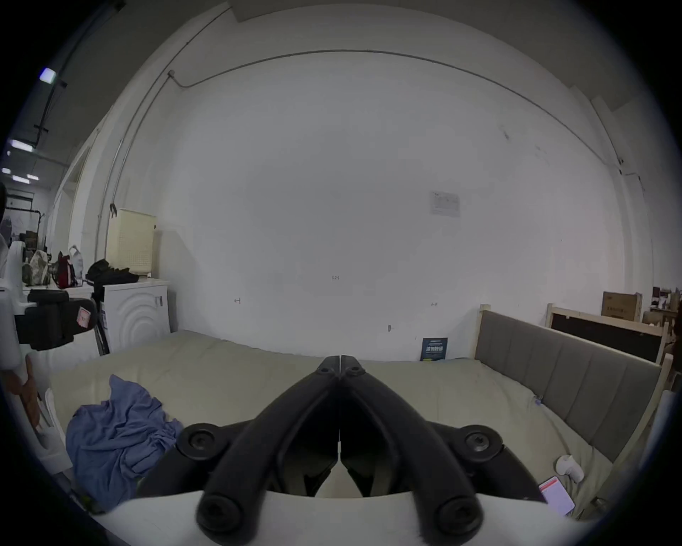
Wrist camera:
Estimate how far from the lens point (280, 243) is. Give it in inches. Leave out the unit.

47.2

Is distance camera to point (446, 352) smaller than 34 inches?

No

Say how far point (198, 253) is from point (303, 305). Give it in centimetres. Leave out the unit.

89.5

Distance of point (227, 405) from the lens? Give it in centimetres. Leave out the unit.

53.8

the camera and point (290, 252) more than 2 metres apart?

No

